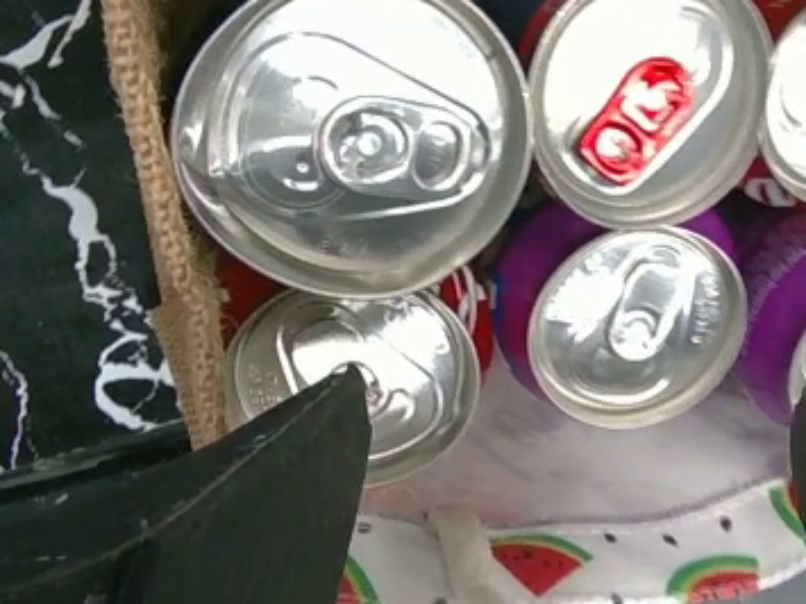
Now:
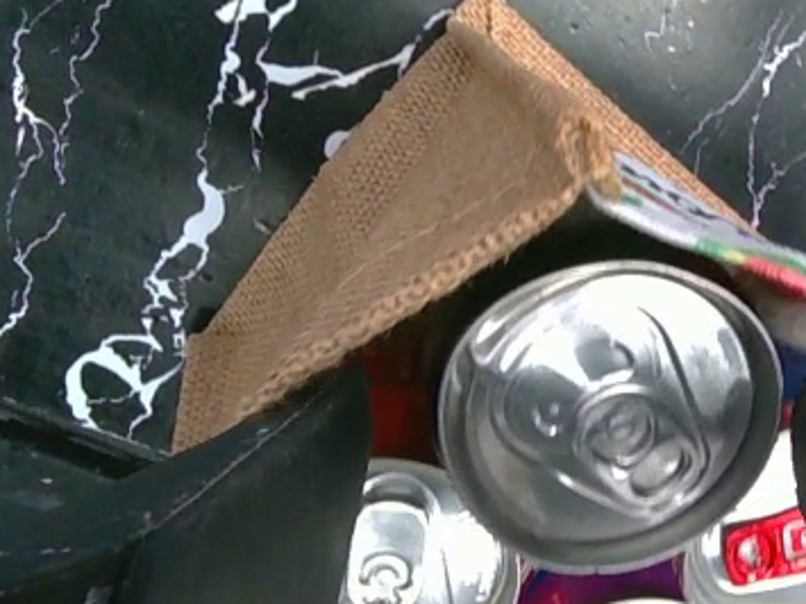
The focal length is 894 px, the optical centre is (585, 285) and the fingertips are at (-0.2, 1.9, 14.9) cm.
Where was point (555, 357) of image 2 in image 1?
[265, 126]
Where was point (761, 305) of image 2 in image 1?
out of view
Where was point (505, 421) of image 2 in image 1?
[270, 207]
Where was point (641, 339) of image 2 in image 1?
[328, 59]
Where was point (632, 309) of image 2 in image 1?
[298, 38]
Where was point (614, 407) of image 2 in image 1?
[347, 132]
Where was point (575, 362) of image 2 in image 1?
[285, 117]
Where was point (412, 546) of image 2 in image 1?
[356, 355]
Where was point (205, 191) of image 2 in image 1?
[61, 195]
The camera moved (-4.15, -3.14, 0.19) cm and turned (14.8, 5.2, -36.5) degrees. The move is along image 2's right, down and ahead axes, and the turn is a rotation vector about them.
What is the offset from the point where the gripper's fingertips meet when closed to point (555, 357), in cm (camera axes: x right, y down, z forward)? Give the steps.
Match in image 1: (265, 126)
Lens distortion: small
With the camera's turn undone = (265, 126) rotated by (-14.8, -5.2, 36.5) degrees = (278, 160)
Parallax in x = 278 - 555 = -277 px
Pixels from centre = 278 - 585 = -307 px
Depth = (focal length * move right - pixels from centre * move ahead) / parallax = (894 * (-4.15) - (-307) * 0.19) / (-277) = (-3710.1 - (-58.33)) / (-277) = -3651.77 / (-277) = 13.2 cm
Right of the camera = (x - centre x) * depth / focal length = (555 - 585) * 13.2 / 894 = -0.4 cm
Down from the camera = (y - centre y) * depth / focal length = (357 - 285) * 13.2 / 894 = 1.1 cm
Offset = (right, down, depth) - fingertips = (-0.4, 1.1, 13.2) - (-0.2, 1.9, 14.9) = (-0.2, -0.8, -1.7) cm
Between the fingers? no
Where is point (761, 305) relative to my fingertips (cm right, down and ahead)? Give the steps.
Match in image 1: out of view, so can't triangulate
Depth: about 14.0 cm
Right of the camera = (x - centre x) * depth / focal length = (761 - 585) * 14.0 / 894 = 2.8 cm
Down from the camera = (y - centre y) * depth / focal length = (305 - 285) * 14.0 / 894 = 0.3 cm
Offset = (right, down, depth) - fingertips = (2.8, 0.3, 14.0) - (-0.2, 1.9, 14.9) = (3.0, -1.6, -0.9) cm
Between the fingers? maybe
